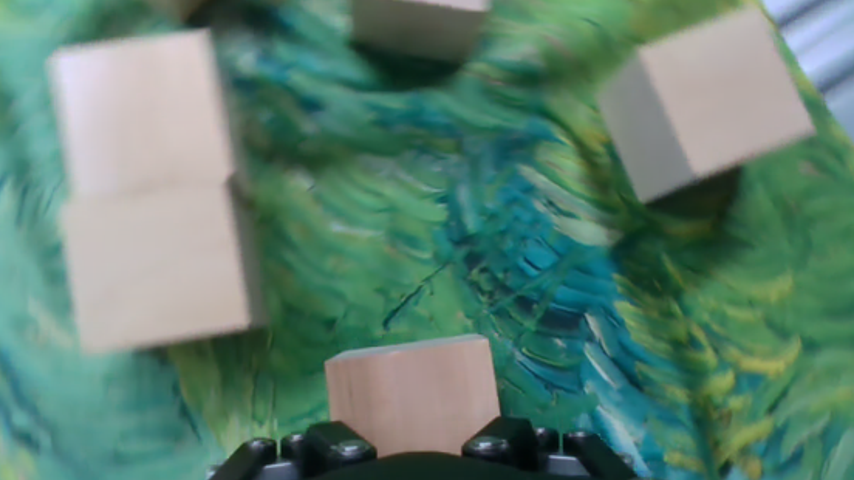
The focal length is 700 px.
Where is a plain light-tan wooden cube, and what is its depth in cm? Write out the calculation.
Pixel: (700, 102)
Opposite edges: (673, 36), (727, 169)
Apparent span = √((727 - 673)² + (169 - 36)²) = 144 px
True span ≈ 6.1 cm
Depth = focal length · true span / apparent span = 700 · 6.1 / 144 = 29.7 cm
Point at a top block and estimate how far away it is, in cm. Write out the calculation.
Pixel: (136, 85)
Opposite edges: (60, 125), (224, 105)
Apparent span = √((224 - 60)² + (125 - 105)²) = 165 px
True span ≈ 6.0 cm
Depth = focal length · true span / apparent span = 700 · 6.0 / 165 = 25.5 cm
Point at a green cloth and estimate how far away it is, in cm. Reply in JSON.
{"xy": [700, 321], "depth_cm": 34.4}
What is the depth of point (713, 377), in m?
0.340
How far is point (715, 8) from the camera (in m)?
0.363
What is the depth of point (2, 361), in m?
0.301
